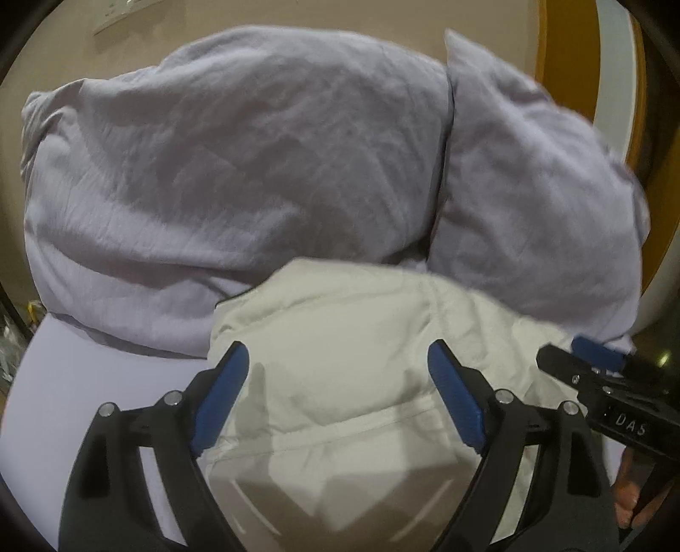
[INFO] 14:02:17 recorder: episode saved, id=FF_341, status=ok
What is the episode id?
FF_341
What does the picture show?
A gripper with blue pads is in front of a white padded fabric item, with two pale lilac pillows behind it.
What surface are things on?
They are on what looks like a bed with a pale lilac sheet.
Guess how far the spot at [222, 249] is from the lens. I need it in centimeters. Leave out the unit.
21.2
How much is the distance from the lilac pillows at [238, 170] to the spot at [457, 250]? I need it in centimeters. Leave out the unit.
23.0
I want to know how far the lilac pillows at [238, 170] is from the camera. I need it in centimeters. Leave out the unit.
17.9
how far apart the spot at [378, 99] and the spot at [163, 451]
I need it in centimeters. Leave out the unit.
24.1
